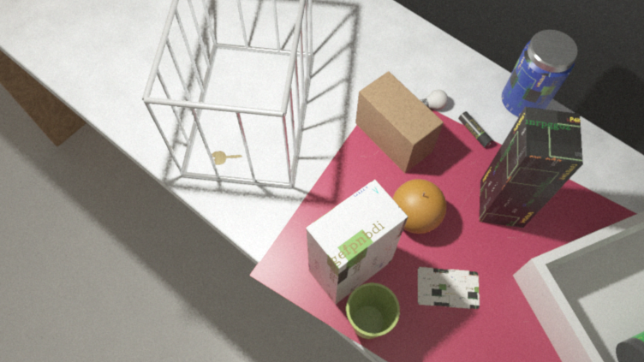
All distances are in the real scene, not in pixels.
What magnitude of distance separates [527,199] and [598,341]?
0.218 meters

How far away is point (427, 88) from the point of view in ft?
2.988

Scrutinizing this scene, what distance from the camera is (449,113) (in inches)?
35.01

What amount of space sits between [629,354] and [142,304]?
1109 millimetres

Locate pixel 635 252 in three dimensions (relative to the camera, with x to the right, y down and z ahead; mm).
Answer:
(458, 105, 780)

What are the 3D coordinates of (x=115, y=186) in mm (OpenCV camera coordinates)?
(-578, 15, 1533)

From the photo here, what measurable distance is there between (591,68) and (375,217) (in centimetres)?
62.3

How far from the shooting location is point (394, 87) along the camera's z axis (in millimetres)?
802

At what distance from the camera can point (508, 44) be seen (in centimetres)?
108.8

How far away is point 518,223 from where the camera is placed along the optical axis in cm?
78.8

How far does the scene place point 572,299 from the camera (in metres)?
0.749

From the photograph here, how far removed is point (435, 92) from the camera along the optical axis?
0.869 meters

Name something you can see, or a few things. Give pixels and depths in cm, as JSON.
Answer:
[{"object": "battery", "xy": [475, 129], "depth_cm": 85.5}, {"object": "box", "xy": [354, 240], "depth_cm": 61.1}]

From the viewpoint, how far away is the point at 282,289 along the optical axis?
75.8 cm

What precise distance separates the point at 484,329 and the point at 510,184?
0.206 m
